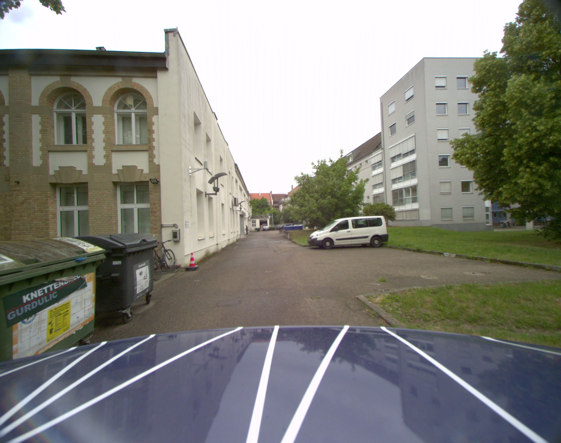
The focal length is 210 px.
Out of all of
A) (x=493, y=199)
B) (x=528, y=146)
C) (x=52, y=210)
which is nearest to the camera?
(x=52, y=210)

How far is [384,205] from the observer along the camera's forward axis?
85.5 ft

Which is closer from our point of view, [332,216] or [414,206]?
[332,216]

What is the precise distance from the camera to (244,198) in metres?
34.7

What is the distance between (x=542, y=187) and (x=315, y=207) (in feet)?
44.2

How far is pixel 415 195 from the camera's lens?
28.0m

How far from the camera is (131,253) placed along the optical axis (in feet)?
10.9

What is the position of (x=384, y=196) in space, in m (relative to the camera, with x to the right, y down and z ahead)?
(15.63, -3.77, 31.47)

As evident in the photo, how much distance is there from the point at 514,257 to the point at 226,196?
16404 millimetres

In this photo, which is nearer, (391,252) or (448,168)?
(391,252)

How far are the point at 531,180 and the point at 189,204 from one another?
14.4m

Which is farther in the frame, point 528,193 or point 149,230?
point 528,193

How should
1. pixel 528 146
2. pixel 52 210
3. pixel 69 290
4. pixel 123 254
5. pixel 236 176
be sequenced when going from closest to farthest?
1. pixel 69 290
2. pixel 123 254
3. pixel 52 210
4. pixel 528 146
5. pixel 236 176

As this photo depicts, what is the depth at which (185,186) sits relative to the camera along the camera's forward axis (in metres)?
7.87

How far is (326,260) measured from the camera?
9215mm

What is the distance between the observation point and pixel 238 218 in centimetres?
2584

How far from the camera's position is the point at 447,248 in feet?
35.9

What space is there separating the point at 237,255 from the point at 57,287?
389 inches

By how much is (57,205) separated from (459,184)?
110 ft

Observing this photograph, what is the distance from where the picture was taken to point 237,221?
84.1 ft

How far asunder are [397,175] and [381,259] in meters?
24.2

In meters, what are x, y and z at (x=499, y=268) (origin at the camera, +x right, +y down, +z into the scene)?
(6.86, 1.48, 6.59)

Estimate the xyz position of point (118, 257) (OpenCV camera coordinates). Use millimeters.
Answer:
(-2401, 533, 3007)
